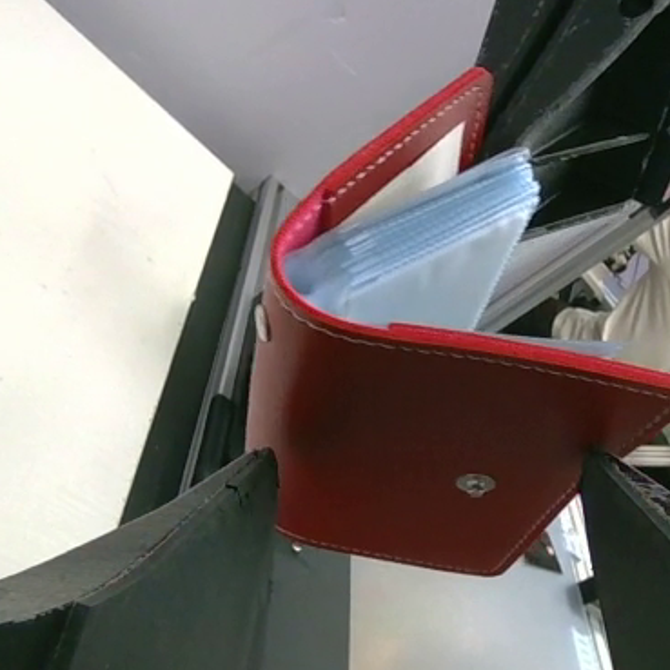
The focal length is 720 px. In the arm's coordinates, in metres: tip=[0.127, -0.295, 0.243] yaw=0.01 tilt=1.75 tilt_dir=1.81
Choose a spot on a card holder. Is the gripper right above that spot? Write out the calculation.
Card holder: pixel (433, 445)
Going straight down, the gripper lands at: (426, 465)
Offset right in the picture ≈ -0.007 m
Offset up in the picture ≈ -0.005 m (as if seen from straight overhead; perspective puts the point's pixel above the landing spot)
Picture right, in the arm's axes = (cos(yaw), sin(yaw)) = (cos(0.01), sin(0.01)) = (1.000, 0.010)
Picture up, in the arm's axes = (-sin(yaw), cos(yaw)) = (-0.010, 1.000)
Move = offset right × picture right + offset up × picture up = -0.007 × (1.000, 0.010) + (-0.005) × (-0.010, 1.000) = (-0.007, -0.005) m
New position = tip + move = (0.127, -0.295) + (-0.007, -0.005) = (0.120, -0.300) m
Distance to move = √((-0.007)² + (-0.005)²) = 0.009 m
Lined up (within 0.02 m)? 0.009 < 0.02, so yes
